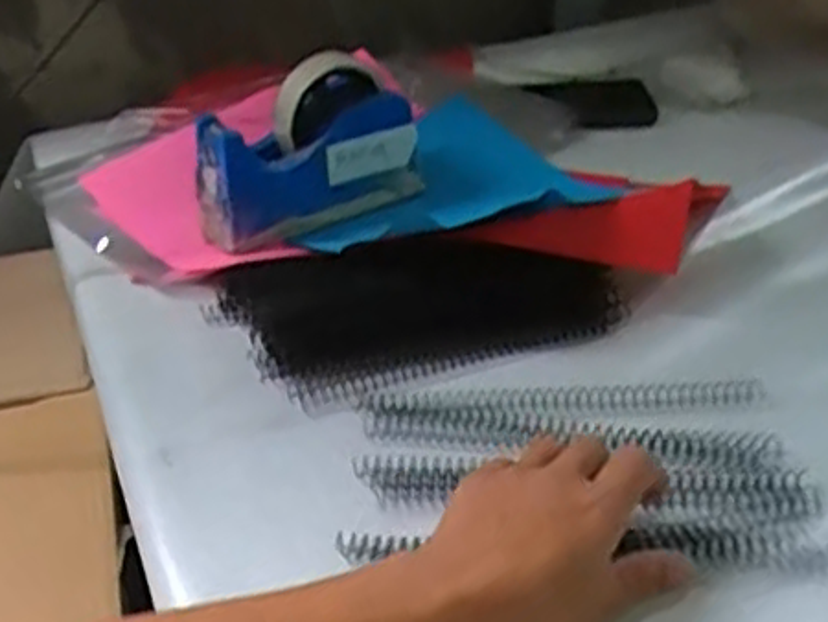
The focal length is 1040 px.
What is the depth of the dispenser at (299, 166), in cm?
75.6
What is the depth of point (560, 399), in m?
0.57
